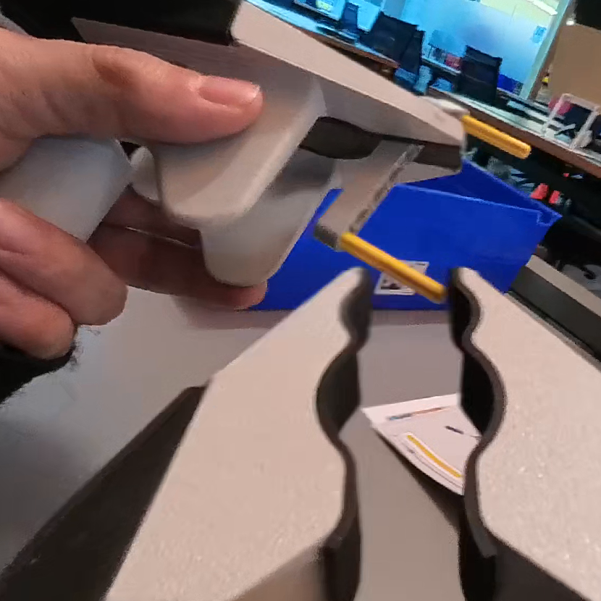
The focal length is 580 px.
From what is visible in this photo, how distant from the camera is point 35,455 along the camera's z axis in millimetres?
244

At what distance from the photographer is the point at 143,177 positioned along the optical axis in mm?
191

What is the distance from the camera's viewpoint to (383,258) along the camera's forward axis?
0.152 m

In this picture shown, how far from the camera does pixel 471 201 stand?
0.409m

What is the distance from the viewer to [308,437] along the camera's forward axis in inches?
3.34

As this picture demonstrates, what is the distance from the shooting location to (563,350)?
95mm

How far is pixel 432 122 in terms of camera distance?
6.07 inches

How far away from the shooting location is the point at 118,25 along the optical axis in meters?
0.159

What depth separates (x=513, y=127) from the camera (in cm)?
198.9
